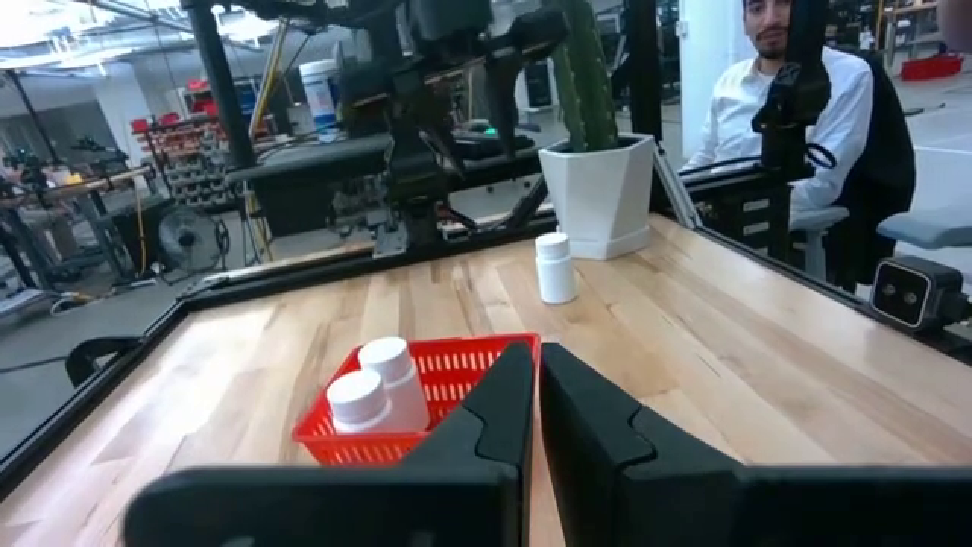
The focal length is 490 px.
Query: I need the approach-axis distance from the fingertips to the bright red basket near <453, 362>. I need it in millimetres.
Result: 233
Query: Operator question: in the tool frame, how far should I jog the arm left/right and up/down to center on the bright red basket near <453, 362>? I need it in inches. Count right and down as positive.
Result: (-1.5, 5.2)
